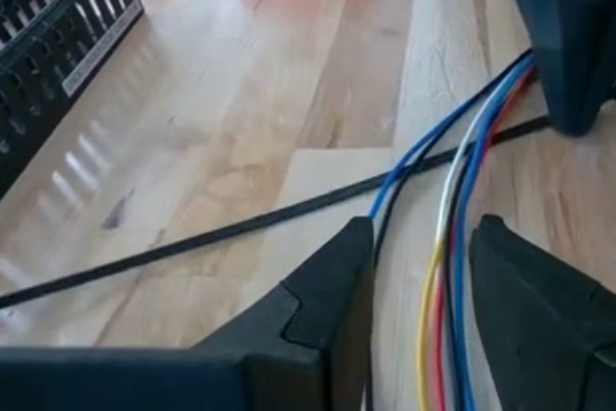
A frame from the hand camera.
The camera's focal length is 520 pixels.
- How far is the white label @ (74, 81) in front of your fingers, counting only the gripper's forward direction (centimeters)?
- About 19.5 cm.
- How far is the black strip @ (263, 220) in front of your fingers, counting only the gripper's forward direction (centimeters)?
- About 8.7 cm.
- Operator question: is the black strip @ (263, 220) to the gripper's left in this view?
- yes
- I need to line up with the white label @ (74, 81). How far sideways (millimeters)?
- That's 180 mm to the left.
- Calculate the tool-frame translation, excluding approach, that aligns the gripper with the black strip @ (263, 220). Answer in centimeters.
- It's 5.2 cm to the left and 4.0 cm down in the gripper's frame.
